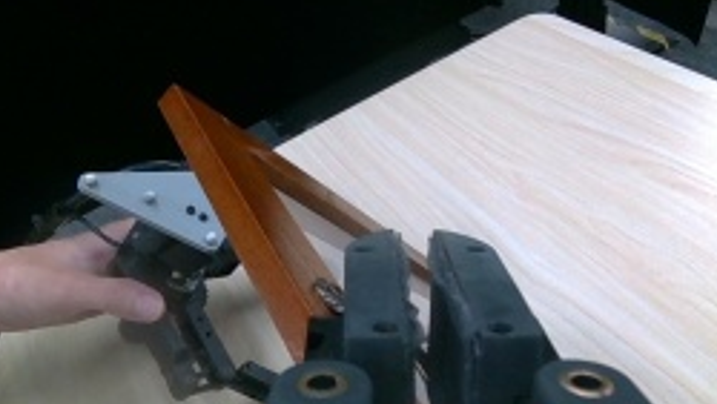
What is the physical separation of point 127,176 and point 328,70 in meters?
1.004

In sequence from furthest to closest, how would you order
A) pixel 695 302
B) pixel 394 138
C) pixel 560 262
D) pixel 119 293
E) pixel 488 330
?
pixel 394 138
pixel 560 262
pixel 695 302
pixel 119 293
pixel 488 330

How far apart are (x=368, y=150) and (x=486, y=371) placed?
463mm

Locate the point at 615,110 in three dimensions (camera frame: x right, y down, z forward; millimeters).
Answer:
(203, -72, 497)

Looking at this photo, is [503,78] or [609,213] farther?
[503,78]

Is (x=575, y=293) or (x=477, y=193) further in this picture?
(x=477, y=193)

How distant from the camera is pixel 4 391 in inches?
16.93

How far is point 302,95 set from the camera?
4.163 ft

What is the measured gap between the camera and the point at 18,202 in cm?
104.8

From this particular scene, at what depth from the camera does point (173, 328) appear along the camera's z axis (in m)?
0.340

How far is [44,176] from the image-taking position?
1.050 metres

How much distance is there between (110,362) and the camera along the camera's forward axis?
0.427 meters

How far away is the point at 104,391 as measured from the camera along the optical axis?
40.9cm

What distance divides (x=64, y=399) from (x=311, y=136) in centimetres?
29.6

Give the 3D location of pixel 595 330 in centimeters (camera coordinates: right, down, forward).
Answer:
(13.7, 7.5, 35.5)

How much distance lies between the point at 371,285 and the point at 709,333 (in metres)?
0.316

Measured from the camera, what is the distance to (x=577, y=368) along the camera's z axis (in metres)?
0.072

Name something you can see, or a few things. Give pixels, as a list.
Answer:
- lid [230, 207]
- small metal latch [328, 293]
